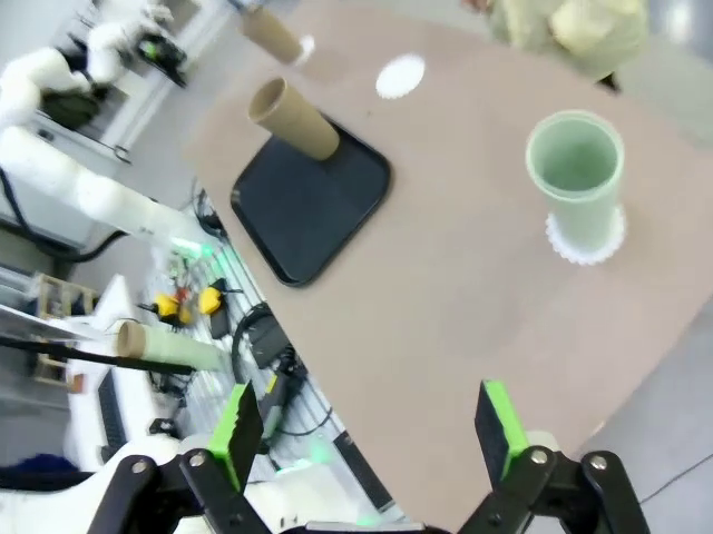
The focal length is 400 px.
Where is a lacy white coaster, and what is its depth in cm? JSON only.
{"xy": [577, 256], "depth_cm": 42.5}
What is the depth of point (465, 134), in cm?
55.4
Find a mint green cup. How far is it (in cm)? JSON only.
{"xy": [575, 149], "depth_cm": 34.4}
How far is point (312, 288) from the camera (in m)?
0.629
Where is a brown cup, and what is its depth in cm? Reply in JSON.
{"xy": [281, 110], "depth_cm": 56.3}
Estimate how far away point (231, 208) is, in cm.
81.9
